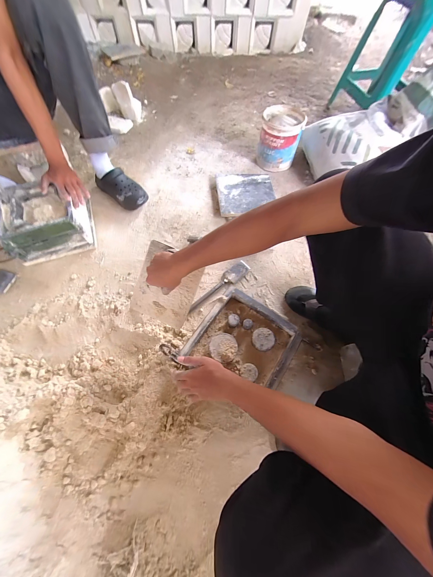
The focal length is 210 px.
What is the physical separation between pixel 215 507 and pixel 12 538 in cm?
40.3

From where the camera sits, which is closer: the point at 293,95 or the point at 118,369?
the point at 118,369

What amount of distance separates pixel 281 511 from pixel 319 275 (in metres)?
0.45

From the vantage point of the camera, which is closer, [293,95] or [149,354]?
[149,354]

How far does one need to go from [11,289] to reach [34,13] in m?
0.70

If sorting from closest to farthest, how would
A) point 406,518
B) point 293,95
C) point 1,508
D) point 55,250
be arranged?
1. point 406,518
2. point 1,508
3. point 55,250
4. point 293,95

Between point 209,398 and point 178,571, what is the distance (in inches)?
14.04

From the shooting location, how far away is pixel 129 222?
81.7 cm

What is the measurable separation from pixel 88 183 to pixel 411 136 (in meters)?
1.30

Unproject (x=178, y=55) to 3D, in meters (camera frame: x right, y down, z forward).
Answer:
(-0.271, -1.659, 1.484)

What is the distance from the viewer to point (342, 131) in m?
0.83

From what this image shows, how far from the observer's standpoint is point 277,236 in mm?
341

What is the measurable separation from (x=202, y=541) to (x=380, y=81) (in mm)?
2333

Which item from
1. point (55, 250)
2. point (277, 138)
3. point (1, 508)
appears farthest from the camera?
point (277, 138)

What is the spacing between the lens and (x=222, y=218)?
84.3 centimetres

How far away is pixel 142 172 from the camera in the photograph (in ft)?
3.00

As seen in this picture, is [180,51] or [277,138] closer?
[277,138]

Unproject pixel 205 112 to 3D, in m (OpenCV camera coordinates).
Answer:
(-0.061, -0.985, 1.165)

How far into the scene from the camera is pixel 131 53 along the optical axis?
1315 millimetres

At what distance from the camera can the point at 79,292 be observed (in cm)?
69.1

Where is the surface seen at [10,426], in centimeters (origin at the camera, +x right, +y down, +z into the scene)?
(-50.9, 34.0, 51.3)

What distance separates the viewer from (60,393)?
0.53 metres

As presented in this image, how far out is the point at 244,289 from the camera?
0.73 m
